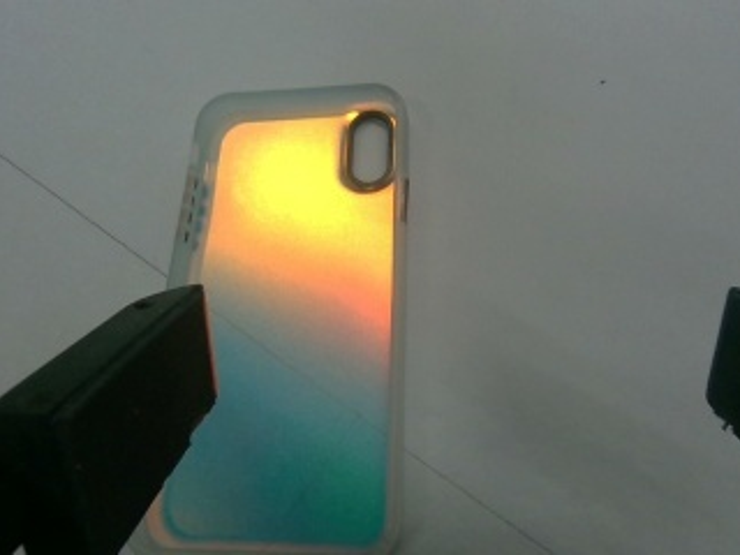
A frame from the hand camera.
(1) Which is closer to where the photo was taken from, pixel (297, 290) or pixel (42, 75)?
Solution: From the camera's viewpoint, the closer of pixel (297, 290) and pixel (42, 75) is pixel (297, 290).
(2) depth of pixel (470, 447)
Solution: The distance between the camera and pixel (470, 447) comes out to 14.0 centimeters.
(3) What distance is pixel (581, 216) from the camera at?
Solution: Looking through the camera, pixel (581, 216) is about 15.8 centimeters away.
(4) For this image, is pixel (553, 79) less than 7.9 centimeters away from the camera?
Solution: no
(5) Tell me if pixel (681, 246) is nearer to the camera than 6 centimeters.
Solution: no
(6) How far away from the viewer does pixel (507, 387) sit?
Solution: The distance from the camera to pixel (507, 387) is 14.4 centimeters.
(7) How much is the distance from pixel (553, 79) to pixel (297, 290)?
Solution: Pixel (553, 79) and pixel (297, 290) sit about 11.8 centimeters from each other.
